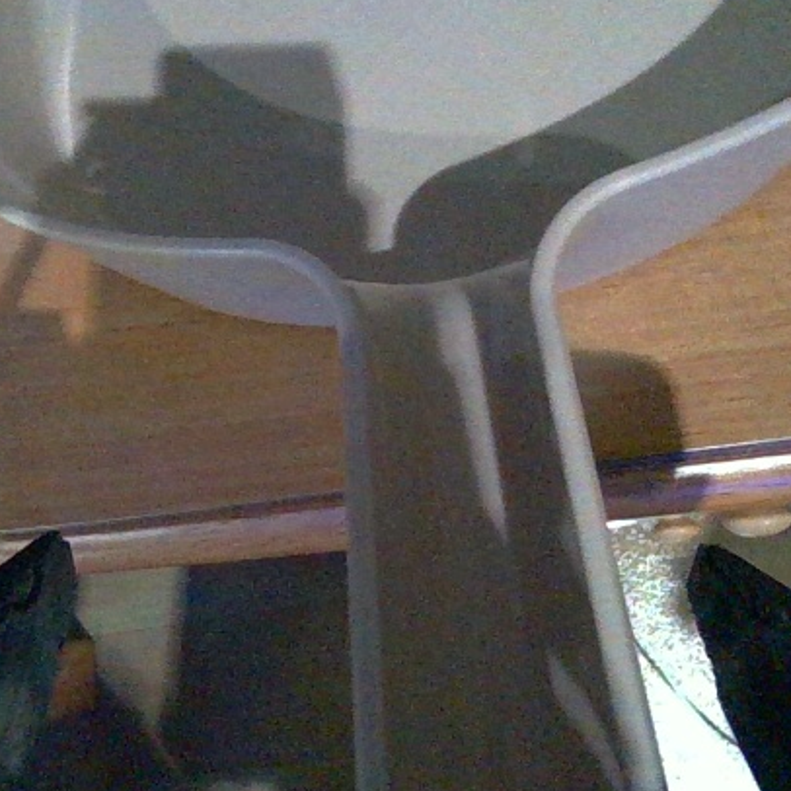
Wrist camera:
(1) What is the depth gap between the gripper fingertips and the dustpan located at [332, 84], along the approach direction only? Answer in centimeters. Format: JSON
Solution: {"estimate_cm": 14.1}
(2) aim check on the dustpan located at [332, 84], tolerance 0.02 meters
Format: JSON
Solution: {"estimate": false}
